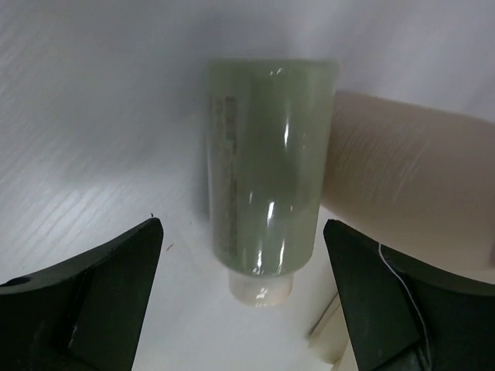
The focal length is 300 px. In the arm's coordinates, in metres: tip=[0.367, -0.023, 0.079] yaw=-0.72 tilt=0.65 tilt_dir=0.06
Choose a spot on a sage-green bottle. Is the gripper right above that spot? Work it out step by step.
Sage-green bottle: pixel (263, 194)
Going straight down, the gripper lands at: (224, 207)
Gap right in the image: about 0.015 m
Gap up in the image: about 0.012 m
Image right, in the arm's axes = (cos(yaw), sin(yaw)) = (cos(-0.72), sin(-0.72)) = (0.752, -0.659)
Image up, in the arm's axes = (-sin(yaw), cos(yaw)) = (0.659, 0.752)
Move = gap right * image right + gap up * image up = 0.015 * (0.752, -0.659) + 0.012 * (0.659, 0.752) = (0.019, -0.001) m
Target = tip + move = (0.367, -0.023) + (0.019, -0.001) = (0.386, -0.024) m
Length of the move = sqrt(0.019^2 + (-0.001)^2) = 0.019 m
Lined up (within 0.02 m)? 0.019 < 0.02, so yes
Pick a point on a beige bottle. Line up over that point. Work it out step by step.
Beige bottle: pixel (402, 186)
Going straight down, the gripper lands at: (224, 207)
Gap right in the image: about 0.077 m
Gap up in the image: about 0.017 m
Image right, in the arm's axes = (cos(yaw), sin(yaw)) = (cos(-0.72), sin(-0.72)) = (0.752, -0.659)
Image up, in the arm's axes = (-sin(yaw), cos(yaw)) = (0.659, 0.752)
Move = gap right * image right + gap up * image up = 0.077 * (0.752, -0.659) + 0.017 * (0.659, 0.752) = (0.069, -0.038) m
Target = tip + move = (0.367, -0.023) + (0.069, -0.038) = (0.436, -0.061) m
Length of the move = sqrt(0.069^2 + (-0.038)^2) = 0.079 m
Lined up before the move (within 0.02 m)? 0.079 >= 0.02, so no
